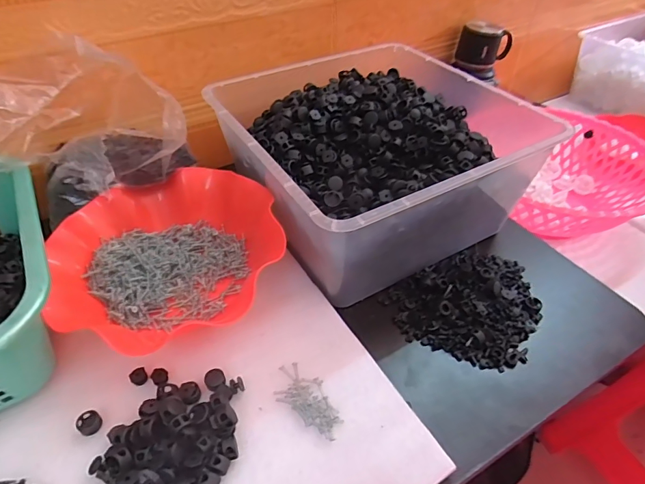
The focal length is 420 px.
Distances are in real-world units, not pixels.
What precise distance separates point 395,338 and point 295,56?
1.357ft

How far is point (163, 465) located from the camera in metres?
0.305

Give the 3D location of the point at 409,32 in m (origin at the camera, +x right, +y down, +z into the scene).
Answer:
(0.139, -0.335, 0.675)

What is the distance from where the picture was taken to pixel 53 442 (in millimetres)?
333

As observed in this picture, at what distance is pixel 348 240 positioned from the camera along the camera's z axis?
0.348 meters

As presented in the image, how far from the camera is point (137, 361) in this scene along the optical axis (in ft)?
1.238

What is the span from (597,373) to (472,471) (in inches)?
6.02

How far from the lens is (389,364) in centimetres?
39.6

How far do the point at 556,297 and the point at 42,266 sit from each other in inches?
18.99

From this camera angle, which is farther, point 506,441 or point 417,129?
point 417,129

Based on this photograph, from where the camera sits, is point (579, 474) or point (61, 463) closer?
point (61, 463)

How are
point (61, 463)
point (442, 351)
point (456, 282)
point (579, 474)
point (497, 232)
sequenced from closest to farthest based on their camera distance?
point (61, 463)
point (442, 351)
point (456, 282)
point (497, 232)
point (579, 474)

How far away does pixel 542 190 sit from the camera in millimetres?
664

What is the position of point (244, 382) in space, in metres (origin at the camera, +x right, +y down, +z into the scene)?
(-0.068, 0.122, 0.367)

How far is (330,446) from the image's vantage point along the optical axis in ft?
1.068

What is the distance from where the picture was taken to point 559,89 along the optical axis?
0.957 m

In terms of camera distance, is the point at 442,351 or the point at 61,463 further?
the point at 442,351

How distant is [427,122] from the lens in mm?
490

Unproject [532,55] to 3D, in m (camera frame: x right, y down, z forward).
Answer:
(0.461, -0.410, 0.925)

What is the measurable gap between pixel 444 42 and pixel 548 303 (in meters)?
0.493

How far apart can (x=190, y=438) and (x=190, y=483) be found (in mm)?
30

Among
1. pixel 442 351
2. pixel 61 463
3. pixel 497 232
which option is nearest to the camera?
pixel 61 463

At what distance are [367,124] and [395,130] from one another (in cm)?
3.2
